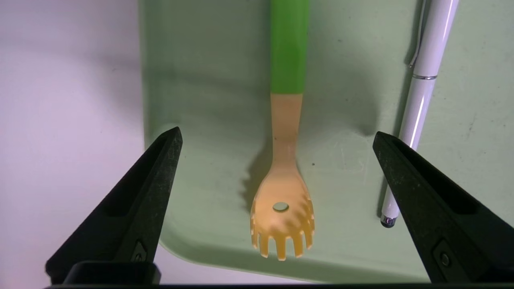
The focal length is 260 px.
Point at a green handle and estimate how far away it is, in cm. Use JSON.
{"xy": [286, 60], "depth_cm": 10.5}
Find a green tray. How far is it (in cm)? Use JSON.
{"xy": [206, 36], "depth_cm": 11.4}
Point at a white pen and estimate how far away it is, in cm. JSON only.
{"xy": [413, 129], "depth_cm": 12.2}
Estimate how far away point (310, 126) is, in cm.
13.2
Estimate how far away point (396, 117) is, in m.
0.13
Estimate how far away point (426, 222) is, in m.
0.09
